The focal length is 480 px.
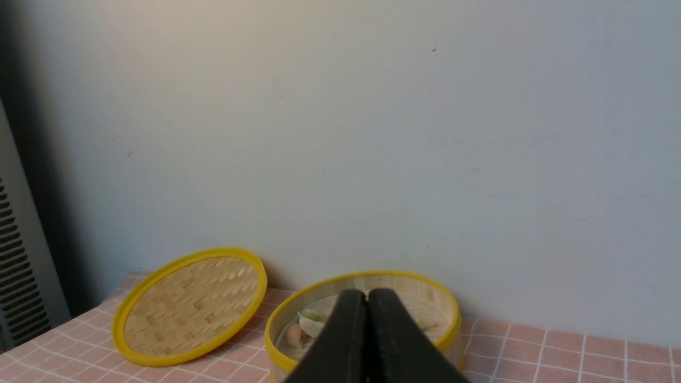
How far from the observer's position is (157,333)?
31.49 inches

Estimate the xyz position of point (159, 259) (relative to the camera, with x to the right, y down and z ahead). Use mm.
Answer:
(-421, 131, 1067)

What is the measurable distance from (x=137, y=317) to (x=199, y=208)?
23.2cm

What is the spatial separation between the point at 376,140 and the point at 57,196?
2.919ft

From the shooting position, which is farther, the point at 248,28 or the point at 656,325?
the point at 248,28

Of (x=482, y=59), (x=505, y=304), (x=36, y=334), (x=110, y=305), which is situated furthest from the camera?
(x=36, y=334)

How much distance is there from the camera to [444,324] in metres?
0.661

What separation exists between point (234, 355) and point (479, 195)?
43.1cm

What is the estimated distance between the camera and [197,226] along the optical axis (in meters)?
0.978

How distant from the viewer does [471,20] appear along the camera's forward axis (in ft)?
1.997

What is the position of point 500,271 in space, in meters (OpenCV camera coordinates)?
(0.214, 0.101, 0.691)

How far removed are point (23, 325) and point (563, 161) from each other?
3.787 feet

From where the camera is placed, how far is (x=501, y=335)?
0.678m

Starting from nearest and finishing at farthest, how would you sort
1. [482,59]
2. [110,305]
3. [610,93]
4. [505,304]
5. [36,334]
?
[610,93] < [482,59] < [505,304] < [110,305] < [36,334]

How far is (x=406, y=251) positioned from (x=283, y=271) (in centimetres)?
26.4

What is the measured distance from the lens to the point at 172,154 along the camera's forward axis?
0.944 meters

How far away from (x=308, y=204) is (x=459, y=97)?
31.7 cm

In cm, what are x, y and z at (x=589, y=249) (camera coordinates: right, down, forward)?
(30.6, 6.3, 62.1)

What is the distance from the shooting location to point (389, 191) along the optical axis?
73.9 cm

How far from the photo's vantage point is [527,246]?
2.167 ft

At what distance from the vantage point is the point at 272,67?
0.774 m

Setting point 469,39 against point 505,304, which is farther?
point 505,304

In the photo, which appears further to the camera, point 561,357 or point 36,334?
point 36,334
